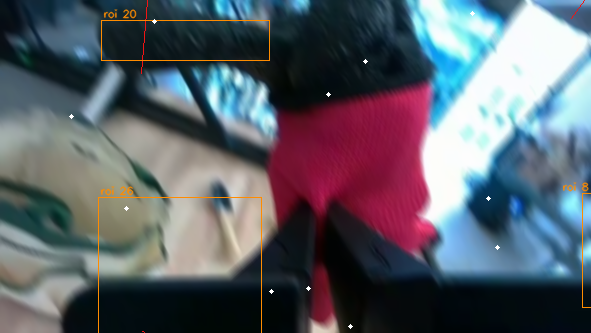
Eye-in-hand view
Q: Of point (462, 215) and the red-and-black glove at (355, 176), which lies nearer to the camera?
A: That's the red-and-black glove at (355, 176).
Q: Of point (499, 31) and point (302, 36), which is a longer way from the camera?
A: Probably point (499, 31).
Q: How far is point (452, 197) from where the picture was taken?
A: The depth is 3.38 metres.
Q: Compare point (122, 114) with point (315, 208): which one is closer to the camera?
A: Pretty sure it's point (315, 208).
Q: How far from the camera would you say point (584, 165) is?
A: The camera is 2.80 metres from point (584, 165).
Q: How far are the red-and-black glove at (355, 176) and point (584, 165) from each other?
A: approx 3.83 metres
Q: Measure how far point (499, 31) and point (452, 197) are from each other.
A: Somewhere around 2.24 metres.
